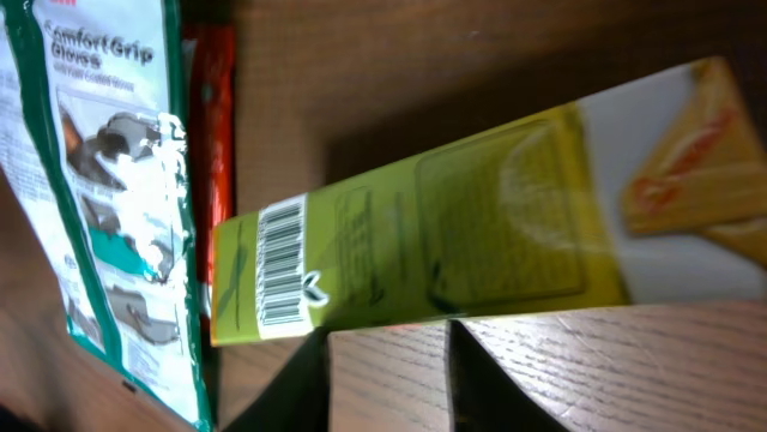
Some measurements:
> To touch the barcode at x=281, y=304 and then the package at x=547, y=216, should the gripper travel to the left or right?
right
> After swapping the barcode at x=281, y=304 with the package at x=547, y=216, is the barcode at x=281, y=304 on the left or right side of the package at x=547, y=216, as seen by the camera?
right
